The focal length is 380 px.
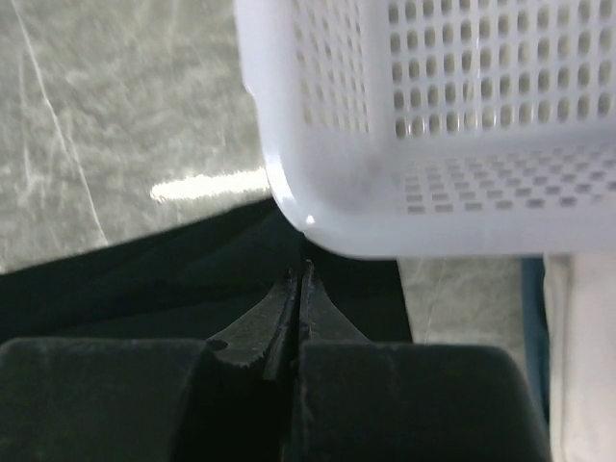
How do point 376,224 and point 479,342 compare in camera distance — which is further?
point 479,342

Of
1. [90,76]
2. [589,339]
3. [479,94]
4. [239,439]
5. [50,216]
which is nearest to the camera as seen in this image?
[239,439]

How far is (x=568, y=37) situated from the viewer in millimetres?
196

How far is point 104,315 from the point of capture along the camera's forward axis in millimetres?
300

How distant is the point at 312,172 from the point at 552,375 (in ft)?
0.554

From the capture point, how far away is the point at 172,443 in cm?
3.0

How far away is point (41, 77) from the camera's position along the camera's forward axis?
0.905 feet

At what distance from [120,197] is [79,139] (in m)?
0.054

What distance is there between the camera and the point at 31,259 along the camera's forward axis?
305 millimetres

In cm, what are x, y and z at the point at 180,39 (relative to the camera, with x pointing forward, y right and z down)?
(24.8, -9.0, -12.5)

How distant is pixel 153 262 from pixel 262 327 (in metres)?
0.219

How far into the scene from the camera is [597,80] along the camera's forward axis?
0.197 metres

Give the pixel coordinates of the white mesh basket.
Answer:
[452,192]

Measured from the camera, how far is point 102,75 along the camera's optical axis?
265mm

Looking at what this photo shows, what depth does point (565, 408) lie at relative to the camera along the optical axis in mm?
190

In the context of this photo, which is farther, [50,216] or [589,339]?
[50,216]

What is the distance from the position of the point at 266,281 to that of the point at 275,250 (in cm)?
2.4

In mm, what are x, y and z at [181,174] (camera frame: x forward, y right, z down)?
(263, -94, -38)
